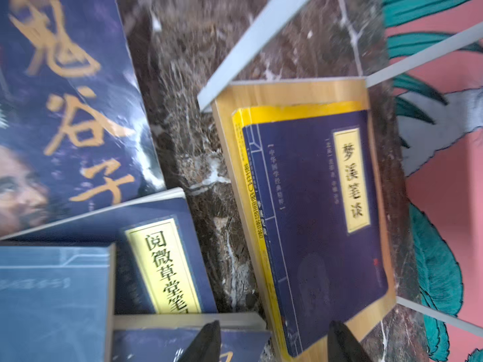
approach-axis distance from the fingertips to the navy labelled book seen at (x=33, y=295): 0.024m
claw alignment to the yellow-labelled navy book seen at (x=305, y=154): 0.030m to the right, then 0.039m up
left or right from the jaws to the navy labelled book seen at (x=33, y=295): left
